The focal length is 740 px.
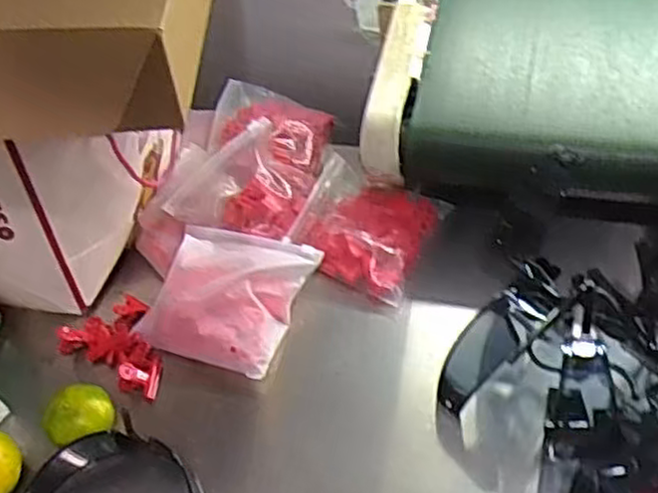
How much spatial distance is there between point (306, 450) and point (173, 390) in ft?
0.439

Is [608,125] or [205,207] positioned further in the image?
[205,207]

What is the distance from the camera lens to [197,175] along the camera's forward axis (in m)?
0.773

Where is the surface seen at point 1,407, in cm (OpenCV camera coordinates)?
(-28.2, 13.8, 64.5)

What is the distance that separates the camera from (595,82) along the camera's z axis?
0.699 m

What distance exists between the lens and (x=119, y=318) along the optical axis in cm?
71.6

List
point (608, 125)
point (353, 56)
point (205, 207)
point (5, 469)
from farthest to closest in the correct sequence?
1. point (353, 56)
2. point (205, 207)
3. point (608, 125)
4. point (5, 469)

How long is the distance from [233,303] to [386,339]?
0.465 feet

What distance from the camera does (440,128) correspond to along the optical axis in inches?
27.34

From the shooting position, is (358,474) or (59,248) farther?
(59,248)

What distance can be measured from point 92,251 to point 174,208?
93mm

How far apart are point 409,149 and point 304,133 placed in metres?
0.170

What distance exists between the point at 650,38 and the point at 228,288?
477mm

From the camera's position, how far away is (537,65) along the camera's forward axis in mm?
722

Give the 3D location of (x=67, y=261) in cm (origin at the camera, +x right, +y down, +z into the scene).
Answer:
(-24.1, 1.4, 68.9)

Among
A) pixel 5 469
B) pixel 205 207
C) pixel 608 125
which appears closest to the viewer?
pixel 5 469

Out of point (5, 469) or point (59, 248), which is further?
point (59, 248)

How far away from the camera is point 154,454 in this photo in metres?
0.590

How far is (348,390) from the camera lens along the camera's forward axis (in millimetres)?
632

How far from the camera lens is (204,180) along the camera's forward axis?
2.534 ft

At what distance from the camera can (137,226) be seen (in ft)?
2.491

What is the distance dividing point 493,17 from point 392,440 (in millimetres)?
451

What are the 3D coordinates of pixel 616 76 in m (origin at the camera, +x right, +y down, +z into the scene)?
(0.275, -0.163, 0.699)
